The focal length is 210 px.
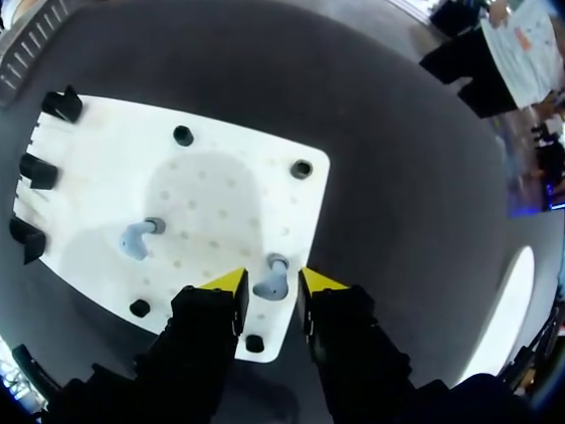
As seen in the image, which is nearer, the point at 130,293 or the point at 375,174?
the point at 130,293

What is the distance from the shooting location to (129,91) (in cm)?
12.1

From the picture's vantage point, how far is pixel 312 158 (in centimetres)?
13.8

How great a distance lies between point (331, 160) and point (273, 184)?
4.7 centimetres

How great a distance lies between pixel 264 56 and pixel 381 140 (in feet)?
0.398

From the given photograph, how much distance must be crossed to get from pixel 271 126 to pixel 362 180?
0.078m

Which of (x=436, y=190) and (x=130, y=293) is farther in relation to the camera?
(x=436, y=190)

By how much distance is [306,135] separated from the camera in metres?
0.145

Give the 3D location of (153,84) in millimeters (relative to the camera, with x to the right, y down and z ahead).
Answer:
(-105, -100, 125)

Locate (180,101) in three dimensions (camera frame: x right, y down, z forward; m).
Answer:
(-0.076, -0.080, 0.130)

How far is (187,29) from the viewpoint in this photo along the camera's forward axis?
0.131 meters

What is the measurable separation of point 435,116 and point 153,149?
0.272 meters

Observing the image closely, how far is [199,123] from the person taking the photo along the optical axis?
127 mm

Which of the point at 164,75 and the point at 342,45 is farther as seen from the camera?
the point at 342,45

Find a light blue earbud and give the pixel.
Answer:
[270,282]

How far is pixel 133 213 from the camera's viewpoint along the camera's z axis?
11.7 centimetres

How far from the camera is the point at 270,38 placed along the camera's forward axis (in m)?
0.145

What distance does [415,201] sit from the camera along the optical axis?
0.160m
